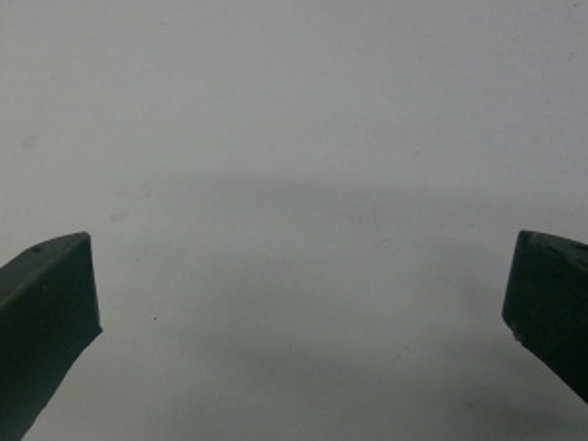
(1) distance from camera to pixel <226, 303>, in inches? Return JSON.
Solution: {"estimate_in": 4.9}
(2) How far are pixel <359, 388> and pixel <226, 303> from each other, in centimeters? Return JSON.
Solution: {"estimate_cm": 4.4}
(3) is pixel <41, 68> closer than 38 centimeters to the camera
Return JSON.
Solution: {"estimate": true}
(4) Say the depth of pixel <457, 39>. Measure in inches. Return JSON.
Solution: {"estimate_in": 6.7}
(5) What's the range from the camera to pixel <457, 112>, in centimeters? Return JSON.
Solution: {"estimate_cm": 15.4}
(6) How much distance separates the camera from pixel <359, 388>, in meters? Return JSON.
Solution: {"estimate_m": 0.113}
